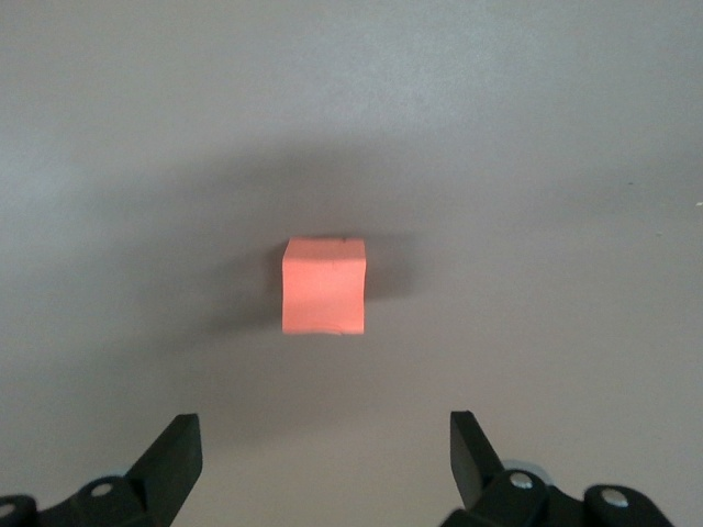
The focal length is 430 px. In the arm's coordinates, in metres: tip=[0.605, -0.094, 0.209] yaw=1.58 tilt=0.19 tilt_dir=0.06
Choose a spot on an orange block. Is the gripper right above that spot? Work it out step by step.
Orange block: at (323, 268)
Going straight down, the gripper lands at: (335, 277)
Error right in the image ≈ -0.009 m
Error up in the image ≈ 0.007 m
Image right, in the arm's axes = (cos(yaw), sin(yaw)) = (cos(1.58), sin(1.58)) = (-0.009, 1.000)
Image up, in the arm's axes = (-sin(yaw), cos(yaw)) = (-1.000, -0.009)
Move = error right * image right + error up * image up = -0.009 * (-0.009, 1.000) + 0.007 * (-1.000, -0.009) = (-0.007, -0.009) m
Target = tip + move = (0.605, -0.094) + (-0.007, -0.009) = (0.598, -0.103) m
Length of the move = sqrt((-0.007)^2 + (-0.009)^2) = 0.011 m
Lined up (within 0.02 m)? 0.011 < 0.02, so yes
